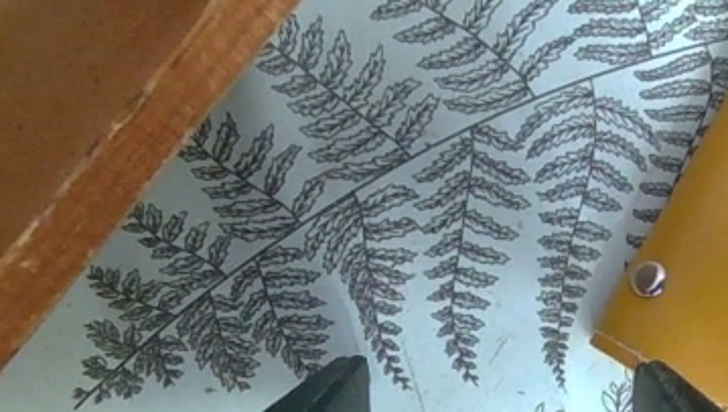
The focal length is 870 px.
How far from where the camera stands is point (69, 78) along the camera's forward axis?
0.443ft

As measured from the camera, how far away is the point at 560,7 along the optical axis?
15.2 centimetres

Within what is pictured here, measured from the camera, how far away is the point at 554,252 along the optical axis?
15.7 centimetres

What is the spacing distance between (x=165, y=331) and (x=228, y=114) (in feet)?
0.12

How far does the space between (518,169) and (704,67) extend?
4.2cm

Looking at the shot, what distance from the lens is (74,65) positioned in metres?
0.14

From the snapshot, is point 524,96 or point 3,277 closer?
point 3,277

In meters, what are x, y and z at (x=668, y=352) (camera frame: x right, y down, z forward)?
(0.056, 0.027, 0.154)

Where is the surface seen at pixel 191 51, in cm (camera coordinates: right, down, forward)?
(-1.7, -1.5, 9.4)

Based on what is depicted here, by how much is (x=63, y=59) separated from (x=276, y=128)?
0.03 m

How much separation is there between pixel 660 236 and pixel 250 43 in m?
0.09

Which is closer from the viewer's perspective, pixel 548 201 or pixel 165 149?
pixel 165 149

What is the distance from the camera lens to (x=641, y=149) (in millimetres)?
158

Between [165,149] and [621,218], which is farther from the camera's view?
[621,218]

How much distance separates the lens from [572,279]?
0.520ft

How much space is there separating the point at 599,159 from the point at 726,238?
0.03 metres

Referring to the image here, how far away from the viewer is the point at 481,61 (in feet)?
0.49

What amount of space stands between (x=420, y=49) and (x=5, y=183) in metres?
0.07

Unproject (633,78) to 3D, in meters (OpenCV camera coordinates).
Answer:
(0.050, -0.024, 0.156)

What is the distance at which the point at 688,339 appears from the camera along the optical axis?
154 millimetres

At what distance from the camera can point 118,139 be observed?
9.3 cm
